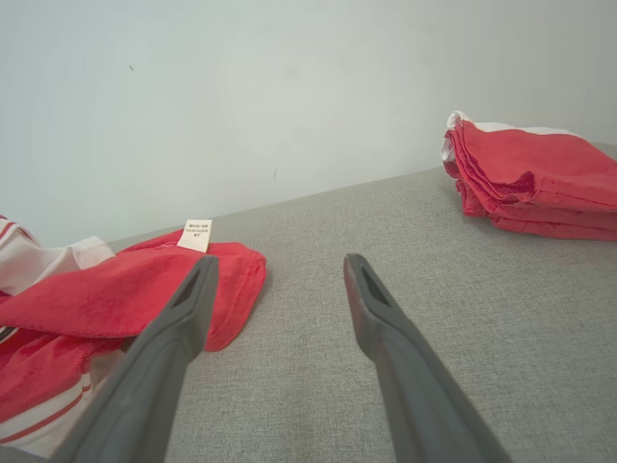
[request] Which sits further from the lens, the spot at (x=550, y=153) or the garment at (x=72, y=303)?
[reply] the spot at (x=550, y=153)
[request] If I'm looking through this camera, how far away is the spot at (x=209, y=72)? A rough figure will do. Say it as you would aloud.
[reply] fifty-four centimetres
